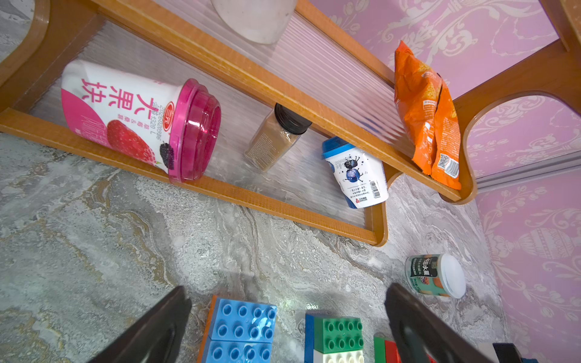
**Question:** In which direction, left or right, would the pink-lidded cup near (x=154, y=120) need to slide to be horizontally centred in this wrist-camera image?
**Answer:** right

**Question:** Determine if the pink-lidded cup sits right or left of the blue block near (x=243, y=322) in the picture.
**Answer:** left

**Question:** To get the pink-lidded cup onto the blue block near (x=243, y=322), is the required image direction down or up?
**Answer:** down

